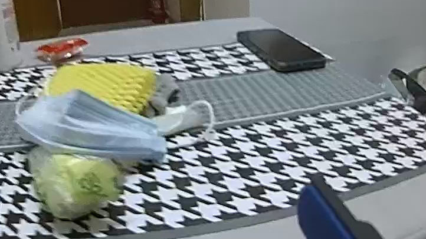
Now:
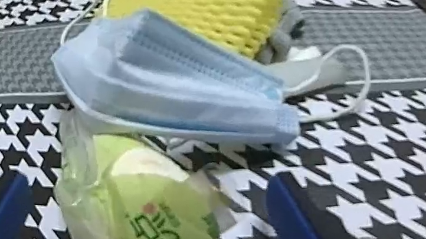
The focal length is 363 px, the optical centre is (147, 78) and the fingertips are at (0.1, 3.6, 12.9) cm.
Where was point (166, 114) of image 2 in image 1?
[90, 142]
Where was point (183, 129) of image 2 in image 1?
[99, 150]
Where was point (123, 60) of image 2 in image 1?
[67, 115]
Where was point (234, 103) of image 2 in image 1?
[126, 135]
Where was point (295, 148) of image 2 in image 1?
[166, 161]
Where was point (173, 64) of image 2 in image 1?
[93, 117]
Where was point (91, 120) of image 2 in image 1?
[51, 147]
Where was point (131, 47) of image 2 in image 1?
[71, 109]
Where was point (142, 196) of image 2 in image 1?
[83, 169]
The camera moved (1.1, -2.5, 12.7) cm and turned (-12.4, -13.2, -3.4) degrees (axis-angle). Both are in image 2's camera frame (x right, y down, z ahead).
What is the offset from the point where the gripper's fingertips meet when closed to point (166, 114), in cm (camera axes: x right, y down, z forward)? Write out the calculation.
Match in image 1: (90, 142)
Lens distortion: small
With the camera's turn undone = (90, 142) rotated by (12.4, 13.2, 3.4) degrees = (173, 61)
Disparity in y = 61 - 114 = -53 px
Pixels from centre = 61 - 78 = -17 px
Depth = (focal length * move down - pixels from centre * move ahead) / disparity = (363 * (-2.5) - (-17) * 12.7) / (-53) = (-907.5 - (-215.9)) / (-53) = -691.6 / (-53) = 13.0 cm
Right of the camera = (x - centre x) * depth / focal length = (166 - 147) * 13.0 / 363 = 0.7 cm
Down from the camera = (y - centre y) * depth / focal length = (114 - 78) * 13.0 / 363 = 1.3 cm
From the fingertips = (right, down, depth) - fingertips = (0.7, 1.3, 13.0) - (0.1, 3.6, 12.9) = (0.6, -2.3, 0.1) cm
Between the fingers? no
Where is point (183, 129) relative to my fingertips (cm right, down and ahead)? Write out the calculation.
Match in image 1: (99, 150)
Lens distortion: small
With the camera's turn undone = (99, 150) rotated by (12.4, 13.2, 3.4) degrees = (182, 70)
Disparity in y = 70 - 129 = -59 px
Pixels from centre = 70 - 78 = -8 px
Depth = (focal length * move down - pixels from centre * move ahead) / disparity = (363 * (-2.5) - (-8) * 12.7) / (-59) = (-907.5 - (-101.6)) / (-59) = -805.9 / (-59) = 13.7 cm
Right of the camera = (x - centre x) * depth / focal length = (183 - 147) * 13.7 / 363 = 1.4 cm
Down from the camera = (y - centre y) * depth / focal length = (129 - 78) * 13.7 / 363 = 1.9 cm
From the fingertips = (right, down, depth) - fingertips = (1.4, 1.9, 13.7) - (0.1, 3.6, 12.9) = (1.3, -1.7, 0.8) cm
Between the fingers? maybe
